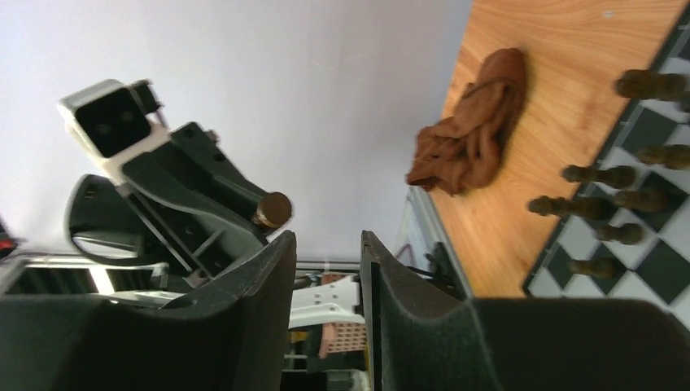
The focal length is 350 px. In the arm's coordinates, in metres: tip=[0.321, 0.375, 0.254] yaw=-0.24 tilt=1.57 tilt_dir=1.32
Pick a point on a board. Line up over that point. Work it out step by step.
Board: pixel (650, 278)
Spot straight below the gripper: right of the image
Error right in the image ≈ -0.048 m
Error up in the image ≈ 0.023 m
Image right, in the arm's axes = (cos(yaw), sin(yaw)) = (cos(-0.24), sin(-0.24)) = (0.971, -0.238)
Image up, in the arm's axes = (-sin(yaw), cos(yaw)) = (0.238, 0.971)
Move = error right × image right + error up × image up = -0.048 × (0.971, -0.238) + 0.023 × (0.238, 0.971) = (-0.041, 0.034) m
New position = tip + move = (0.321, 0.375) + (-0.041, 0.034) = (0.280, 0.409) m
Distance to move = √((-0.041)² + 0.034²) = 0.053 m
Lined up before the move (within 0.02 m)? 0.053 ≥ 0.02, so no
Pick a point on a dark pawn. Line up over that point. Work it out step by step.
Dark pawn: pixel (619, 177)
Spot straight below the gripper: right of the image
Error right in the image ≈ -0.016 m
Error up in the image ≈ 0.084 m
Image right, in the arm's axes = (cos(yaw), sin(yaw)) = (cos(-0.24), sin(-0.24)) = (0.971, -0.238)
Image up, in the arm's axes = (-sin(yaw), cos(yaw)) = (0.238, 0.971)
Move = error right × image right + error up × image up = -0.016 × (0.971, -0.238) + 0.084 × (0.238, 0.971) = (0.004, 0.085) m
New position = tip + move = (0.321, 0.375) + (0.004, 0.085) = (0.325, 0.460) m
Distance to move = √(0.004² + 0.085²) = 0.085 m
Lined up before the move (within 0.02 m)? 0.085 ≥ 0.02, so no
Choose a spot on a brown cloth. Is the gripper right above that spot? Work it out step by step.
Brown cloth: pixel (460, 144)
Spot straight below the gripper: right of the image
Error right in the image ≈ -0.159 m
Error up in the image ≈ 0.274 m
Image right, in the arm's axes = (cos(yaw), sin(yaw)) = (cos(-0.24), sin(-0.24)) = (0.971, -0.238)
Image up, in the arm's axes = (-sin(yaw), cos(yaw)) = (0.238, 0.971)
Move = error right × image right + error up × image up = -0.159 × (0.971, -0.238) + 0.274 × (0.238, 0.971) = (-0.089, 0.304) m
New position = tip + move = (0.321, 0.375) + (-0.089, 0.304) = (0.232, 0.679) m
Distance to move = √((-0.089)² + 0.304²) = 0.317 m
Lined up (within 0.02 m)? 0.317 ≥ 0.02, so no
